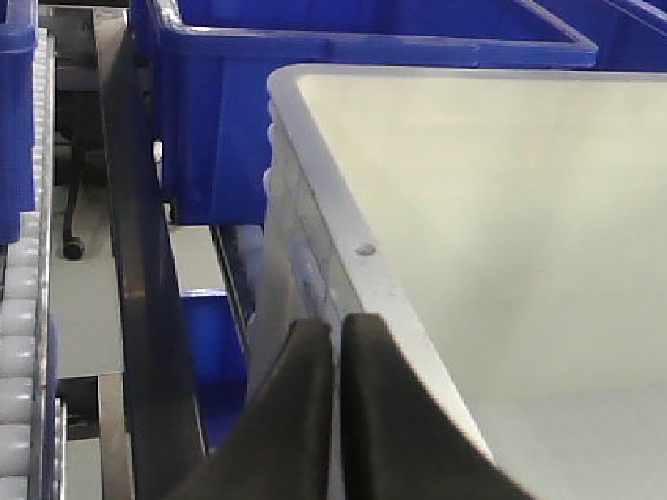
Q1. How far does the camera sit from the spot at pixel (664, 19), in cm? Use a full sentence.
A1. The spot at pixel (664, 19) has a depth from the camera of 69.5 cm.

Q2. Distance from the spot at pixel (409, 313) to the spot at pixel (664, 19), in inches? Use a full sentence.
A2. A string stretched from the spot at pixel (664, 19) to the spot at pixel (409, 313) would measure 23.5 in.

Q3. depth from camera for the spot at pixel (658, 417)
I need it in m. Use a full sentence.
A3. The depth of the spot at pixel (658, 417) is 0.511 m.

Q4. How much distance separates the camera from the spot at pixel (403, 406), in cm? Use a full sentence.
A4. From the viewpoint of this photo, the spot at pixel (403, 406) is 9.2 cm away.

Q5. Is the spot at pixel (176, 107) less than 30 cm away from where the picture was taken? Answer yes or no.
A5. No.

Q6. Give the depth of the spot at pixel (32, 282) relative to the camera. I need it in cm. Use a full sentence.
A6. The estimated depth of the spot at pixel (32, 282) from the camera is 54.7 cm.

